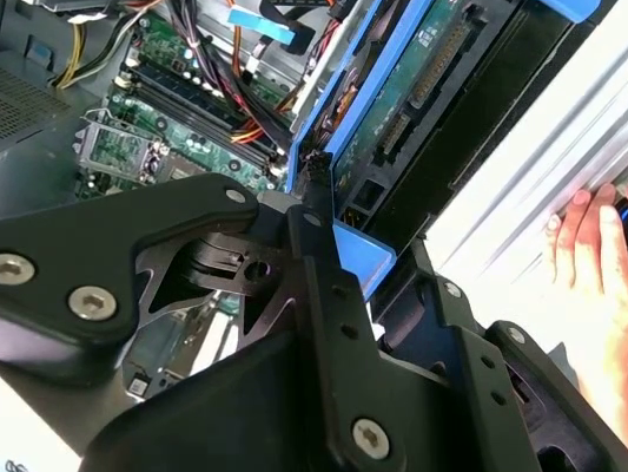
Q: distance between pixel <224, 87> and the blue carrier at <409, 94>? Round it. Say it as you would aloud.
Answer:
twenty-six centimetres
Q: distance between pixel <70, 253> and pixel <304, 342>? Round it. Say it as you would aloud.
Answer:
four centimetres
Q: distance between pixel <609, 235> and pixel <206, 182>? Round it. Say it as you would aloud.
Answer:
forty-one centimetres
